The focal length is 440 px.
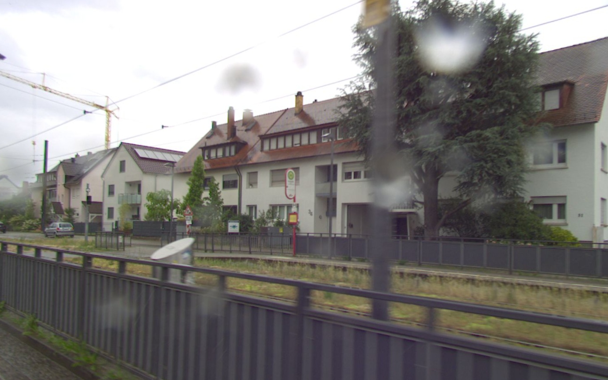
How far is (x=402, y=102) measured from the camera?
2067 mm

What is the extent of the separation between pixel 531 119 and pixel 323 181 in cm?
1644

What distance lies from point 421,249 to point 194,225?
24549mm

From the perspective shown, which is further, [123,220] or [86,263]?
[123,220]

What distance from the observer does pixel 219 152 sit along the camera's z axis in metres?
42.4

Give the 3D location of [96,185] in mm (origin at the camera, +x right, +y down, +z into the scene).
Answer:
(-29194, -604, 63637)

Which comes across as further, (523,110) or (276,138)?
(276,138)

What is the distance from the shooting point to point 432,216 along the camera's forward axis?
22145 millimetres

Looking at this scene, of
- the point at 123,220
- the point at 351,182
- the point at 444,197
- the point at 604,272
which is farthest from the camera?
the point at 123,220

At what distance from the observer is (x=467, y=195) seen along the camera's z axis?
20.2 m

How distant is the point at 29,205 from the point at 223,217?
49.0 meters

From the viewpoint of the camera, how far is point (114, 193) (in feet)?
185

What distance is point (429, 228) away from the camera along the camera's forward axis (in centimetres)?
2225

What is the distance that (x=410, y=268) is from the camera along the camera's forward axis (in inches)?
489

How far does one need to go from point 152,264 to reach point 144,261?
1.38 meters

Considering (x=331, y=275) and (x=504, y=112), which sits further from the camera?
(x=504, y=112)

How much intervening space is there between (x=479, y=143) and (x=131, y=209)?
46.8 metres

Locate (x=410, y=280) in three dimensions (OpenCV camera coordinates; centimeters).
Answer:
(277, 228, 1121)

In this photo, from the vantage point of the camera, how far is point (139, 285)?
1106 centimetres

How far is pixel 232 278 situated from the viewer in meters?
12.0

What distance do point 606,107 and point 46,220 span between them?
208 ft

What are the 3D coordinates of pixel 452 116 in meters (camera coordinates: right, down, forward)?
(6.35, -3.05, 18.74)

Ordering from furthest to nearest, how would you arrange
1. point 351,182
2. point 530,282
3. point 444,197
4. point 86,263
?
point 351,182 > point 444,197 > point 86,263 > point 530,282
